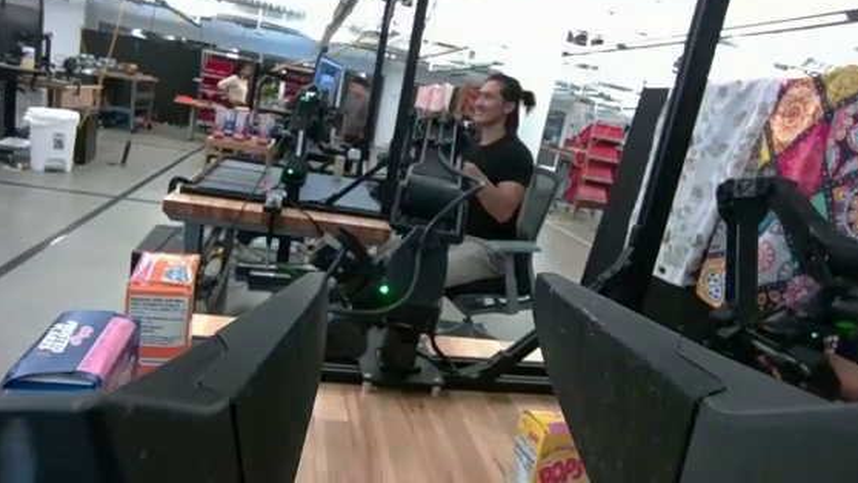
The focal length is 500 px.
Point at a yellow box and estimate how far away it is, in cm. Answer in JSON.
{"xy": [551, 457], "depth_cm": 50.6}
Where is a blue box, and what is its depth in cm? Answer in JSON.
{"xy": [79, 360], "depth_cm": 22.4}
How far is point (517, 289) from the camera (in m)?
2.43
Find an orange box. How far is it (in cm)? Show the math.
Position in the image: (162, 285)
Edge pixels: (126, 310), (190, 317)
Apparent size = sqrt((190 - 126)**2 + (317 - 310)**2) = 64 px
Physical size ~ 3.9 cm
Distance = focal length * physical size / apparent size = 500 * 3.9 / 64 = 30.5 cm
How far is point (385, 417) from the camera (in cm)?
67.9
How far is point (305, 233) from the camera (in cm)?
178.5
